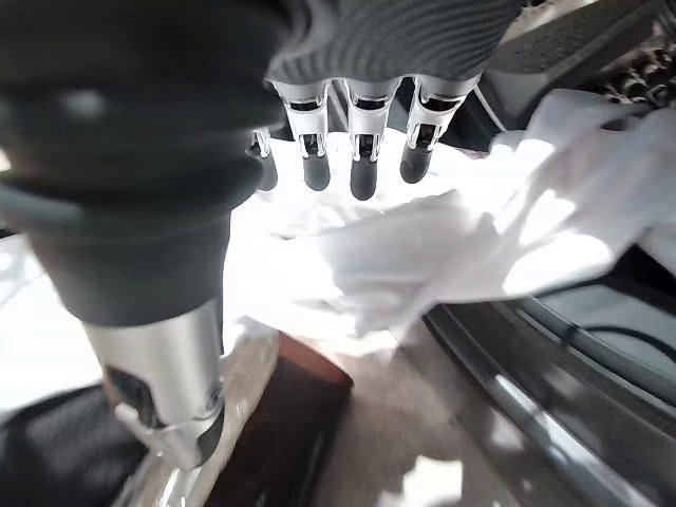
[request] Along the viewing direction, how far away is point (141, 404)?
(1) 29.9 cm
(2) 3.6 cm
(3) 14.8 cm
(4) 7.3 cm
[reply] (4)
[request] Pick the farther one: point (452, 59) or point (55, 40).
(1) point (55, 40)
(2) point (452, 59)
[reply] (2)
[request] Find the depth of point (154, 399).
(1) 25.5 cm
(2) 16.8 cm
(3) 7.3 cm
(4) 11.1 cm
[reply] (3)
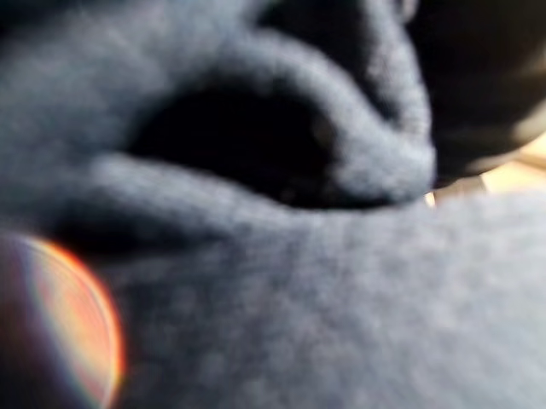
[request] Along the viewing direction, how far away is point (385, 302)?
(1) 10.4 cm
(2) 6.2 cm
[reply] (2)
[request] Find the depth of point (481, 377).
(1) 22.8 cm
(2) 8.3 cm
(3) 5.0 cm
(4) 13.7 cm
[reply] (3)
